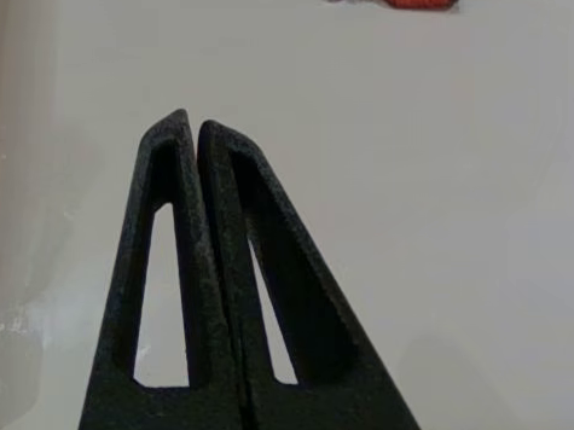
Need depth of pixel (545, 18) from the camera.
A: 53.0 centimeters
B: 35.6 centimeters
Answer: B
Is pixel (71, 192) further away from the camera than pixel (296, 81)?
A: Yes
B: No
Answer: B
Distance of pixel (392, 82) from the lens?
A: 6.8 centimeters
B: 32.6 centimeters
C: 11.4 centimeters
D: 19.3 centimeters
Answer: B
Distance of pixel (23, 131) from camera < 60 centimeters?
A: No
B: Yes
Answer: B
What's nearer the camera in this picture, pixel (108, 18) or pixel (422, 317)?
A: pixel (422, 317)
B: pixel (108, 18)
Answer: A
